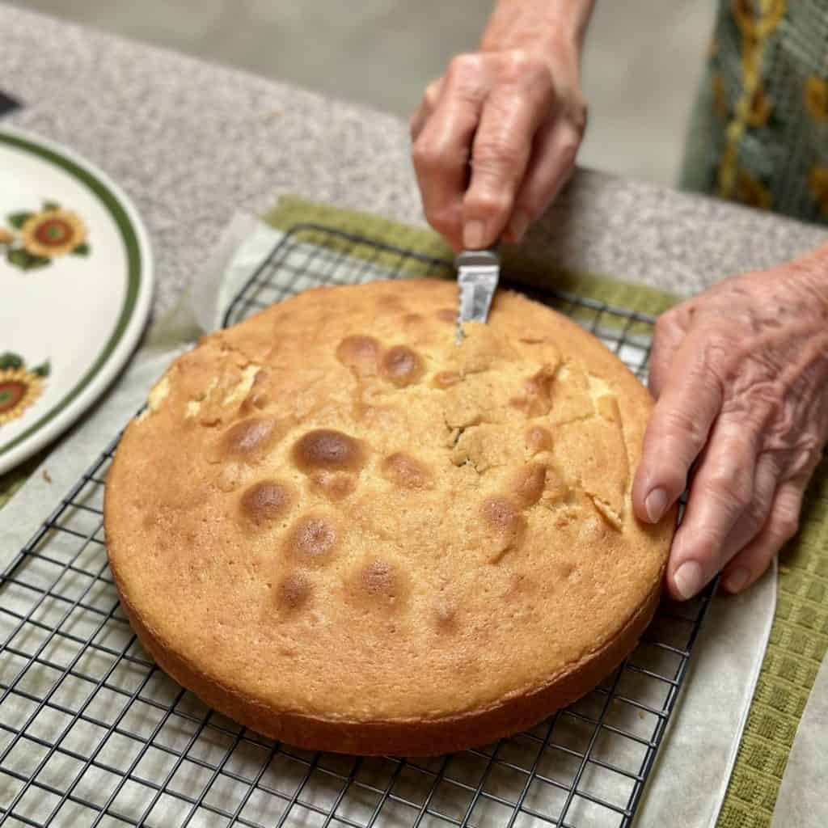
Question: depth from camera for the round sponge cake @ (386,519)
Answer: The round sponge cake @ (386,519) sits about 603 mm away.

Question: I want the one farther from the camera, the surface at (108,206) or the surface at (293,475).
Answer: It's the surface at (108,206).

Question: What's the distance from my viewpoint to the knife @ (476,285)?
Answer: The depth is 700 mm.

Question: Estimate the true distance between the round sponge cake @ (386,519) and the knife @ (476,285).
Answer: About 146 mm, straight-line.

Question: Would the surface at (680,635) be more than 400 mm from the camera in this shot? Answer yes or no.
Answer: Yes.

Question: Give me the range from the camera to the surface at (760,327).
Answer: I'd estimate 677 mm.

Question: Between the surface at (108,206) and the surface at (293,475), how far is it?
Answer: Approximately 271 mm.

